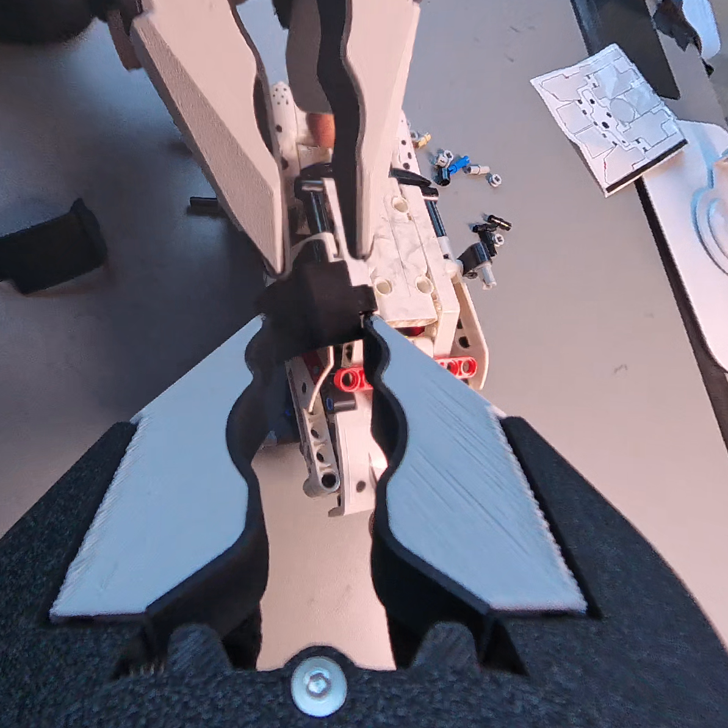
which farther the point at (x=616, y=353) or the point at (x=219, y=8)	The point at (x=616, y=353).
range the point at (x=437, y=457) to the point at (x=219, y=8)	10.6 centimetres.
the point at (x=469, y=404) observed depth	10.1 centimetres.
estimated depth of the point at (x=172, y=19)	10.3 centimetres.
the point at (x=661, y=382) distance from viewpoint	36.1 centimetres.
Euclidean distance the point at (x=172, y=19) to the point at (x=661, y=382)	36.7 centimetres.
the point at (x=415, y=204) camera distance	18.2 centimetres.
